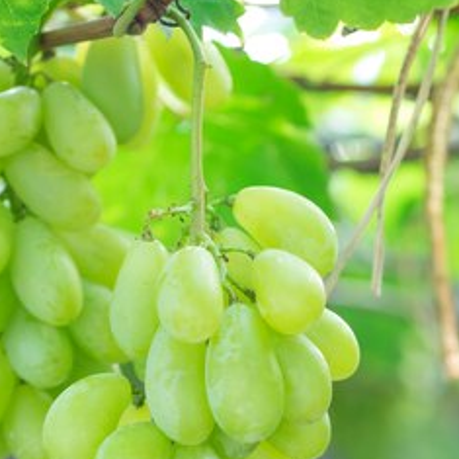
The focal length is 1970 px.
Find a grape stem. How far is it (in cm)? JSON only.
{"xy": [196, 124], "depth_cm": 45.9}
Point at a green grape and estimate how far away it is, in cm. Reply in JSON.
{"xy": [245, 377], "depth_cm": 44.0}
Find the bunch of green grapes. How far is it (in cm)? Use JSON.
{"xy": [196, 434], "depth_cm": 45.2}
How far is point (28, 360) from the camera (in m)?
0.51
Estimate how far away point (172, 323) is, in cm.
44.1
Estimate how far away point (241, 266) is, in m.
0.46
